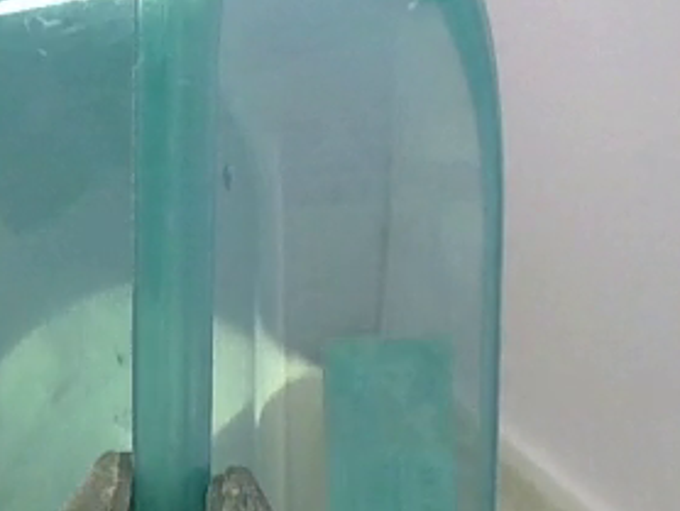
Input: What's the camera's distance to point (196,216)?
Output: 13.9 cm
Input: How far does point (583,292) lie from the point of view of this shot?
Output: 80.7 cm
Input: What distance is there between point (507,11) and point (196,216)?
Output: 71.2 cm
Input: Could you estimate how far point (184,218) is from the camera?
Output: 13.8 cm
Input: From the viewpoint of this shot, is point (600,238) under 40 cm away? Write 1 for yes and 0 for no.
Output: 0
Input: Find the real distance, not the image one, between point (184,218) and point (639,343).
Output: 67.9 cm
